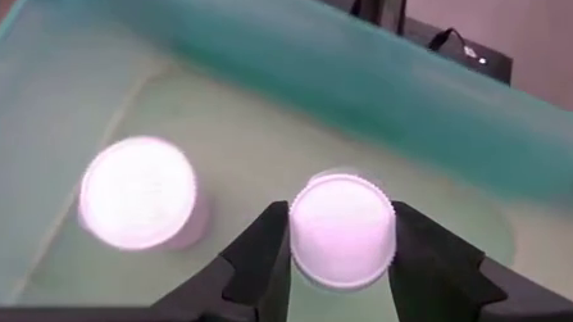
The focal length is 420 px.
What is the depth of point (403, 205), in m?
0.107
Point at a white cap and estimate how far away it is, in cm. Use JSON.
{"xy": [342, 213], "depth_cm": 9.7}
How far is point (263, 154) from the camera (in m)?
0.165
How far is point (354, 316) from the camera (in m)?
0.154
